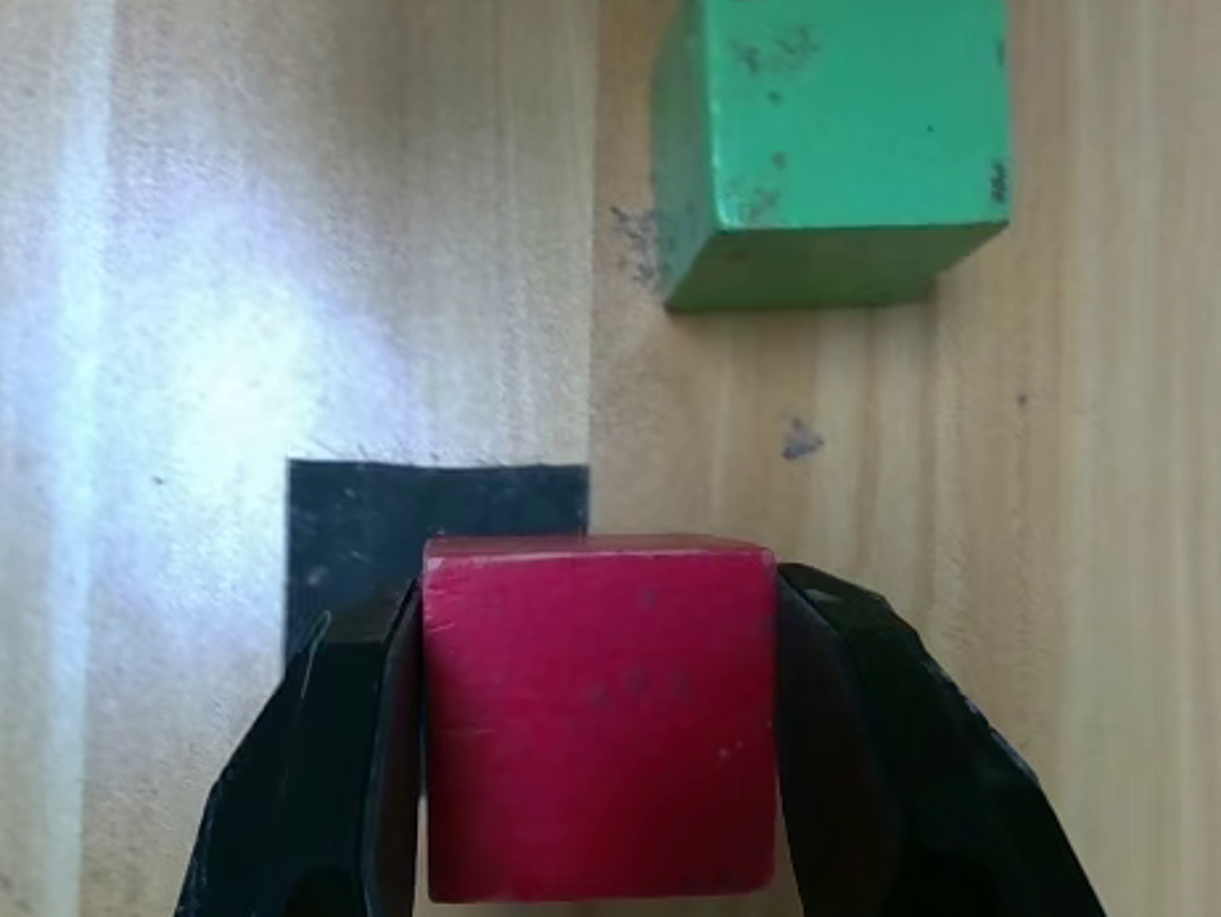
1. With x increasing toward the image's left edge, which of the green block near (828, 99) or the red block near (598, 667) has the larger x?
the red block
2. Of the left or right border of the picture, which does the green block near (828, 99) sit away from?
left
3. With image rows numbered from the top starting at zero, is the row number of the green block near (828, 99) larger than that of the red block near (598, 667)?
no
